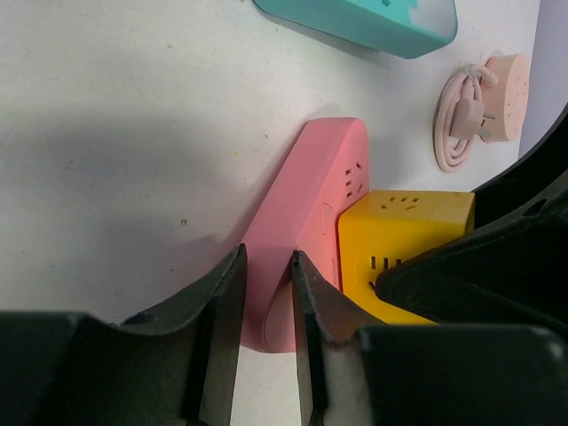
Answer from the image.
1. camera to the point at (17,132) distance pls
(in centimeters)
11.3 centimeters.
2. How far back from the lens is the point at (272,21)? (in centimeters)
17.8 centimeters.
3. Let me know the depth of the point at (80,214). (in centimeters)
13.0 centimeters.
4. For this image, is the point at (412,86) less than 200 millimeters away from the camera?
No.
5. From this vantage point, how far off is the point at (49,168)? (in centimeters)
12.1 centimeters.
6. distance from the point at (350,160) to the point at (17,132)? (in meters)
0.142 meters.
